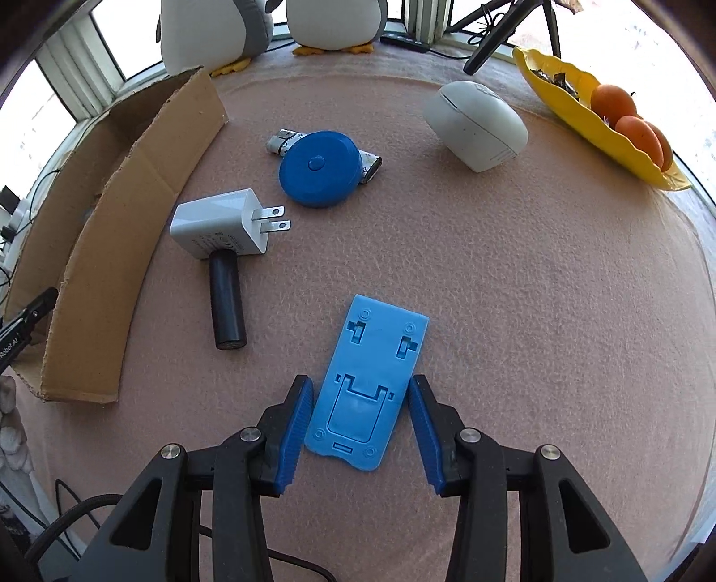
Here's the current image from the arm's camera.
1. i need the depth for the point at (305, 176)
14.1 cm
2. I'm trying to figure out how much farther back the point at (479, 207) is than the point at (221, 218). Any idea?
3.7 cm
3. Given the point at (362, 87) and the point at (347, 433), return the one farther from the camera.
the point at (362, 87)
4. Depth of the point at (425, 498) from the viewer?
10.6 cm
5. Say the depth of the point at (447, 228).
14.6 cm
